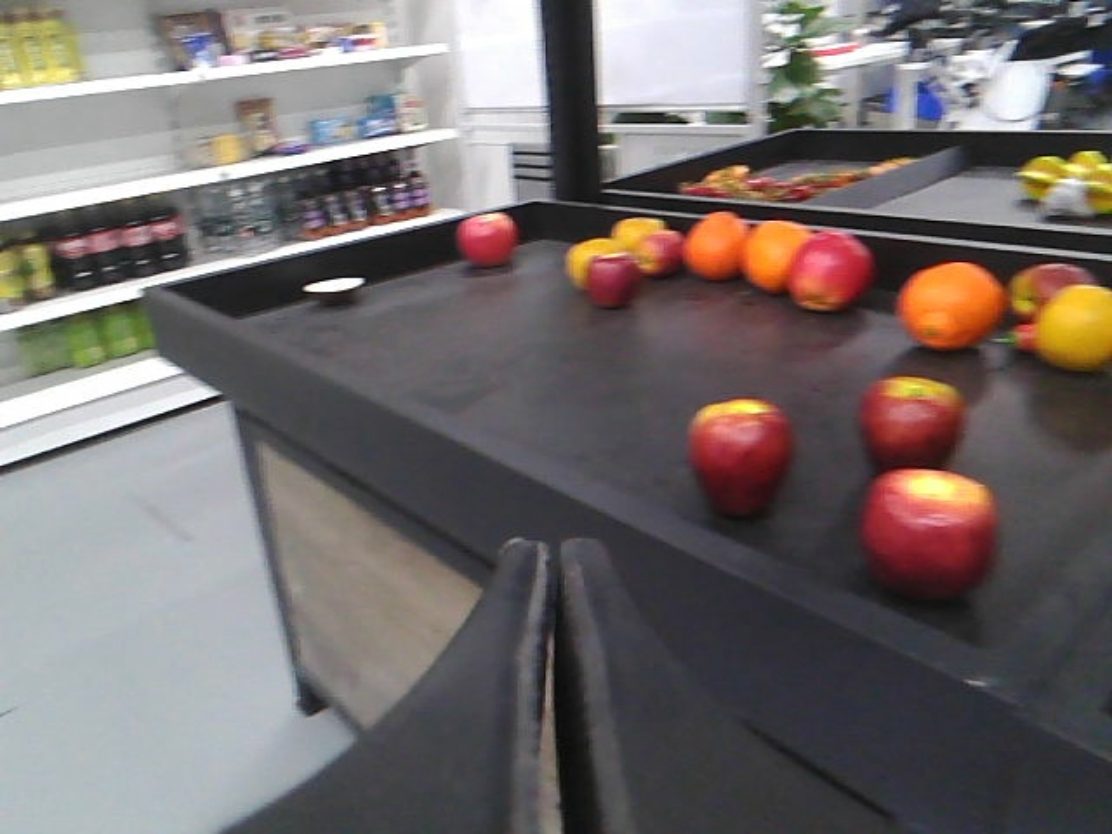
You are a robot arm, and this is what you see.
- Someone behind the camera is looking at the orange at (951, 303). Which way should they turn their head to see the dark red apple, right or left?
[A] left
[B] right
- A
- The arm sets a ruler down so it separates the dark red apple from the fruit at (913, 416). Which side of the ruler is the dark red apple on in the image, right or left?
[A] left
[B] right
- A
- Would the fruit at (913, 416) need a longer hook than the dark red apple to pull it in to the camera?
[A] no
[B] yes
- A
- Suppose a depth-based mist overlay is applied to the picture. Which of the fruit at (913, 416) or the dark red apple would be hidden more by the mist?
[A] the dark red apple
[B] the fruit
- A
